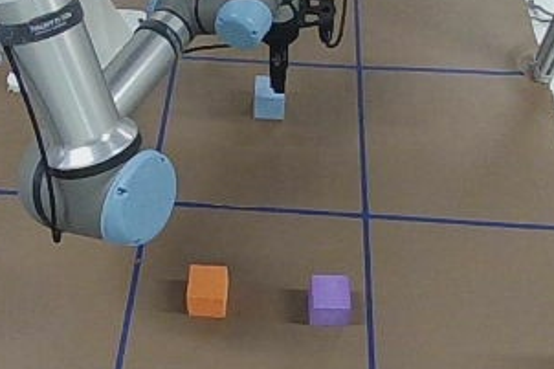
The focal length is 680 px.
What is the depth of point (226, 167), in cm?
129.5
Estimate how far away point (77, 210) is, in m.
0.797
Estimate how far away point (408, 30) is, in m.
1.527
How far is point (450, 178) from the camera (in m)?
1.285
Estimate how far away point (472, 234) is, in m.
1.210
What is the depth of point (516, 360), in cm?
107.1
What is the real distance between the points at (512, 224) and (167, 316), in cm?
63.7
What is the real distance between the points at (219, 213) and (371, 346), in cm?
35.8
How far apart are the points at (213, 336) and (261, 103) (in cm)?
49.6
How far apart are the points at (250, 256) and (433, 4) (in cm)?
81.7
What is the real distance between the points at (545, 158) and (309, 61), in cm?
51.9
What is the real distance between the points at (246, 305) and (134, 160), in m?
0.426
